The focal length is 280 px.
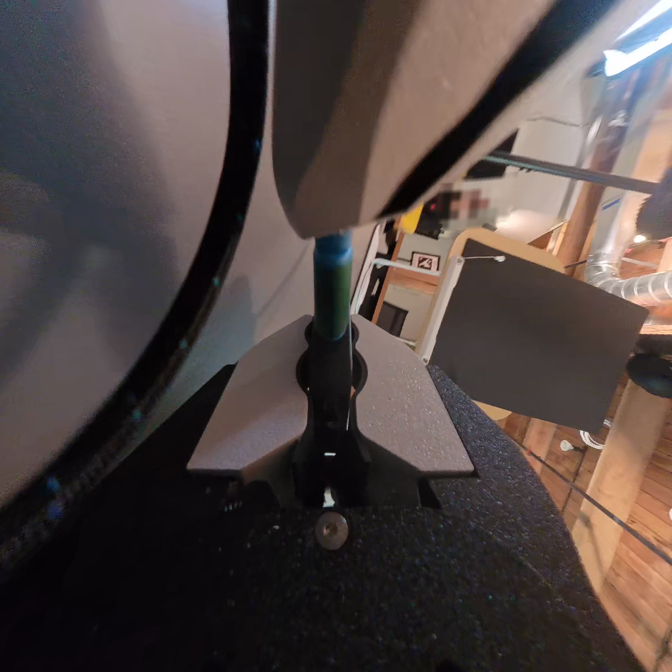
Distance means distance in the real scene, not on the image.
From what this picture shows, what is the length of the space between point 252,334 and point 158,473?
0.082 metres

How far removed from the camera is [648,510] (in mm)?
2454

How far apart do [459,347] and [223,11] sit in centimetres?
54.9

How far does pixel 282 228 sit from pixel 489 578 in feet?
0.444

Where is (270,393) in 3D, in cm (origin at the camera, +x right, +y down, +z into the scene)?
(-1.9, 1.7, 8.4)

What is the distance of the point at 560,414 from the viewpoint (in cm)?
58.9

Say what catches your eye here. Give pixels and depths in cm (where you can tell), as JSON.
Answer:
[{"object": "braided cable", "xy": [236, 218]}, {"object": "green plug", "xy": [329, 291], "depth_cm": 8.0}, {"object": "switch", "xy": [329, 382], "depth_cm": 9.0}]

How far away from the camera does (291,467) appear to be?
7.1 cm

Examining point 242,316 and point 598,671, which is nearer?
point 598,671

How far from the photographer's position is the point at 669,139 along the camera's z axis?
105.63 inches

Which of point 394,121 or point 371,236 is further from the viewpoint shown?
point 371,236

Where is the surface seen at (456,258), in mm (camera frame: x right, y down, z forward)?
(215, -139, 504)

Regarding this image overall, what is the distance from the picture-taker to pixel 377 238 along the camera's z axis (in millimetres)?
556

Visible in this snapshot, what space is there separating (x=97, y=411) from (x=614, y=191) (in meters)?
4.324

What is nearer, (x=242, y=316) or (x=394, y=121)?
(x=394, y=121)

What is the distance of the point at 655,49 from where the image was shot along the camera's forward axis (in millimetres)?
583

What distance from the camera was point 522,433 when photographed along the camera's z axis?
14.694 ft

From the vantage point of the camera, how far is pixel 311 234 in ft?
0.216
